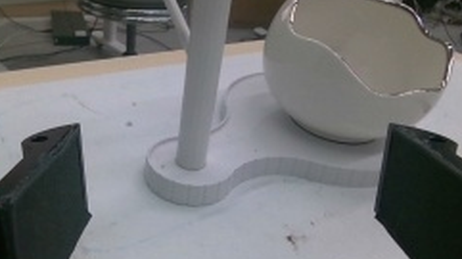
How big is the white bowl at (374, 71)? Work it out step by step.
Actual span ≈ 12.2 cm
Edges: (273, 24), (430, 106)
Span in pixels = √((430 - 273)² + (106 - 24)²) = 177 px
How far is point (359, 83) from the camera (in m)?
0.27
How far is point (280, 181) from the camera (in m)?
0.29
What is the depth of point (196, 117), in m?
0.25
